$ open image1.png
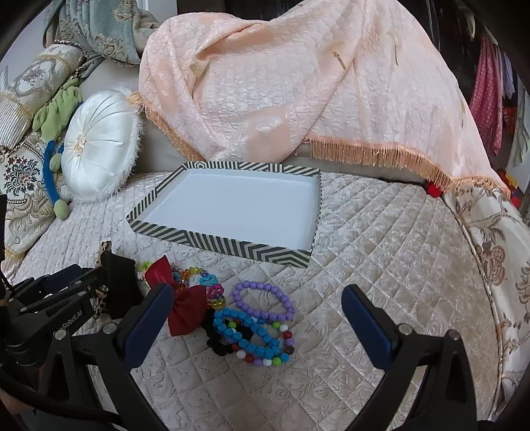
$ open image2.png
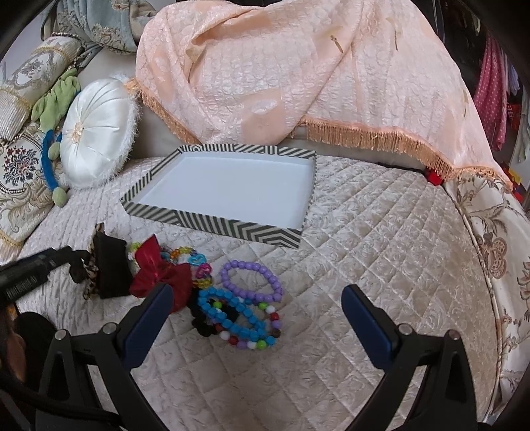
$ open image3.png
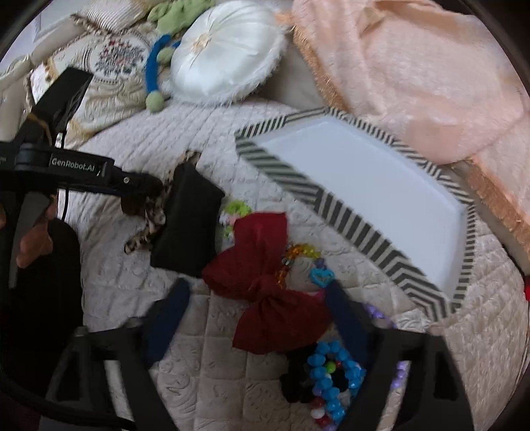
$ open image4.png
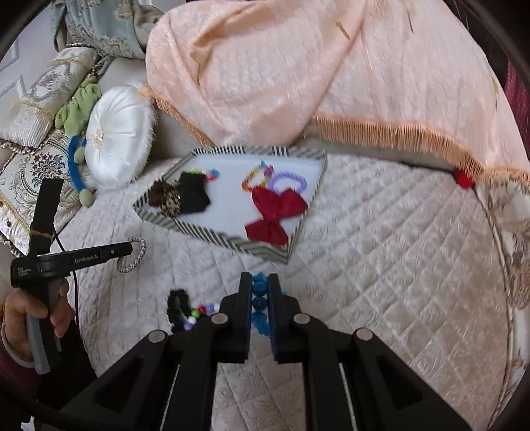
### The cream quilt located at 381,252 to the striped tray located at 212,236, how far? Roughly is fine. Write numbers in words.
Twenty-two centimetres

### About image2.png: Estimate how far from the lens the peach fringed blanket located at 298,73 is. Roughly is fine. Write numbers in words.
Thirty-three centimetres

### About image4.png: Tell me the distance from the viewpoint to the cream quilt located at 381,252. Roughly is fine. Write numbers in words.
Twenty-two centimetres

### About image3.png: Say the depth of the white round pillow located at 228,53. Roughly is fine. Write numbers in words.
Thirty-three centimetres

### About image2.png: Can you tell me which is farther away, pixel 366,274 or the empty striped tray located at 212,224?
The empty striped tray located at 212,224

